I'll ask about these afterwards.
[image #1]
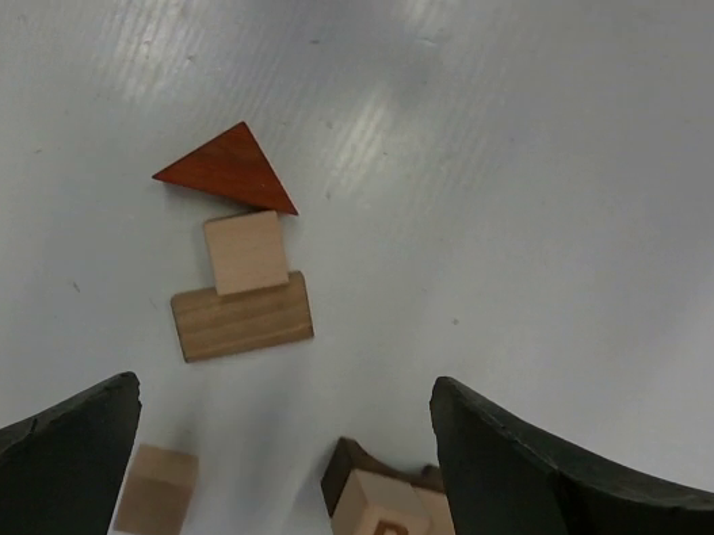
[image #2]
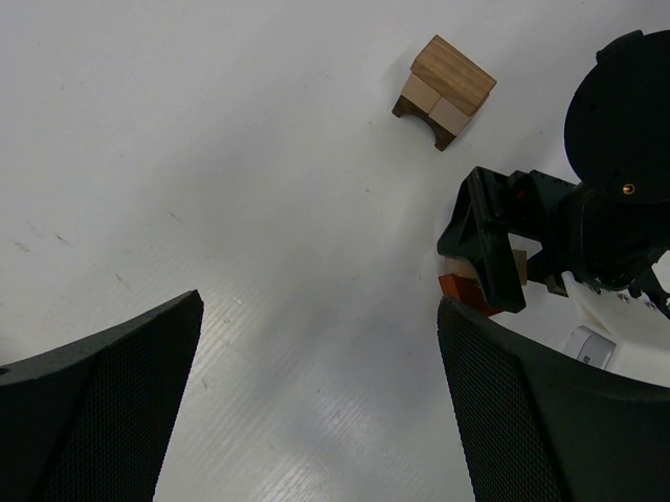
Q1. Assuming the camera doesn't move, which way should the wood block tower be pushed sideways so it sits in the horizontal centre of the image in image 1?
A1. right

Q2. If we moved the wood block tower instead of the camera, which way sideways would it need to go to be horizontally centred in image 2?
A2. left

